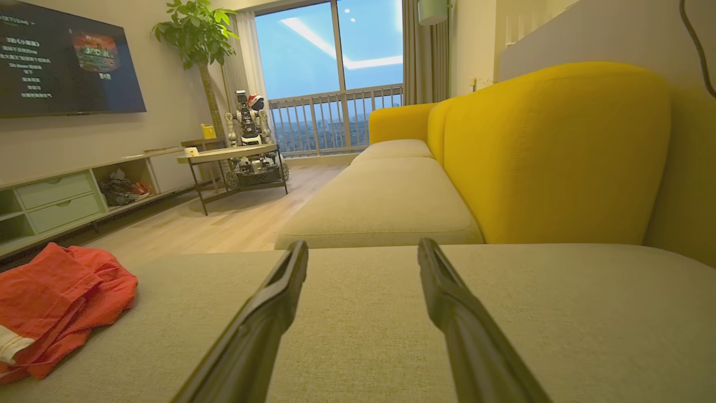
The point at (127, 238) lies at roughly 187.6 cm from the camera.
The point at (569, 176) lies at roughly 53.9 cm from the camera.
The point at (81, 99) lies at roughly 204.7 cm from the camera.
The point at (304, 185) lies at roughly 286.8 cm from the camera.
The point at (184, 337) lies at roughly 33.3 cm from the camera.
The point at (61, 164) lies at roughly 195.7 cm from the camera.
